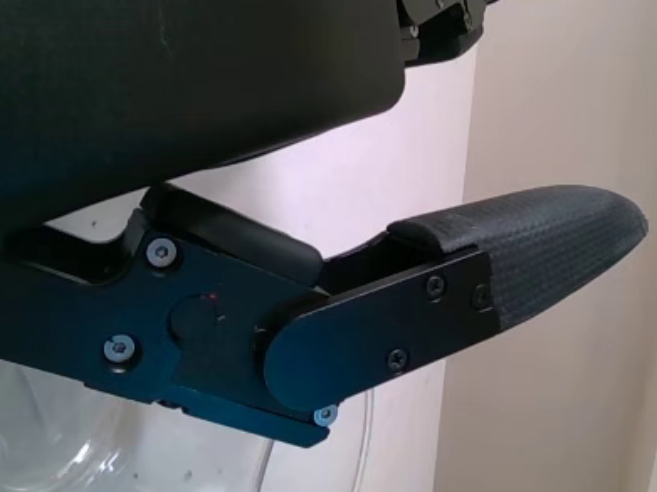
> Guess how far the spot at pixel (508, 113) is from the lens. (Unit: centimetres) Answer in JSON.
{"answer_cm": 58.6}
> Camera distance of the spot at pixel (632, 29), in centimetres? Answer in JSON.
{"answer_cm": 53.9}
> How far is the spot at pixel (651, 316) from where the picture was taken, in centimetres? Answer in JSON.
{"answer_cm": 60.0}
